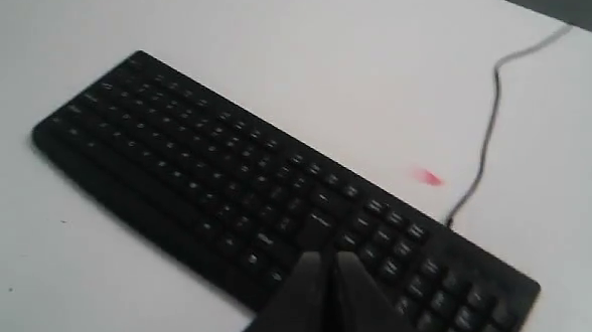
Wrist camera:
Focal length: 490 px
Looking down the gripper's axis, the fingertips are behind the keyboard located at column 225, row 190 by 28 cm.
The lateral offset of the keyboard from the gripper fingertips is 8 cm left.
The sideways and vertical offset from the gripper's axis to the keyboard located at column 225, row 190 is 8 cm left and 8 cm down.
